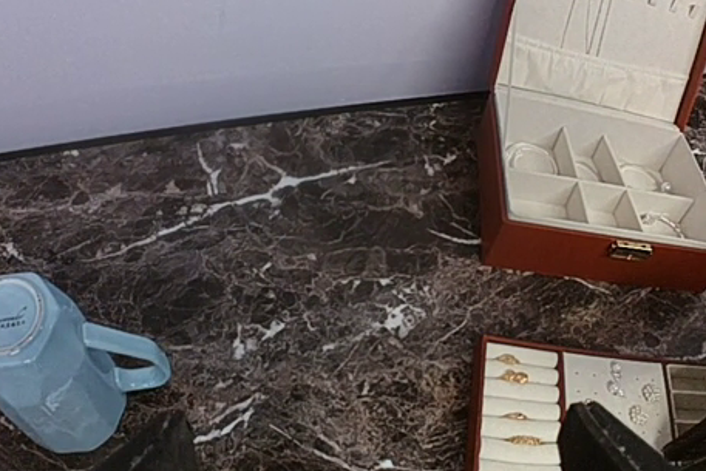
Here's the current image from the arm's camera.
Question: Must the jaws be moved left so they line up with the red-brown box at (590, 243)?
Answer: No.

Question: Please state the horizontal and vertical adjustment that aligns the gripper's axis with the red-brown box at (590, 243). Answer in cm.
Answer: 17.3 cm right, then 13.4 cm down.

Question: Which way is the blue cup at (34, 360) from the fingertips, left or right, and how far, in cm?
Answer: 16.8 cm left.

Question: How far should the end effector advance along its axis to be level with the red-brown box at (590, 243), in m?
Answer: ~0.272 m.

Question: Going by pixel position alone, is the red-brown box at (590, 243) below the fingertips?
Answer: No.

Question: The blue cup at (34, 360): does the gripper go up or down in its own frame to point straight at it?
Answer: Down.

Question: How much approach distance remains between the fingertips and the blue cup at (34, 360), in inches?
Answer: ~3.6 in.

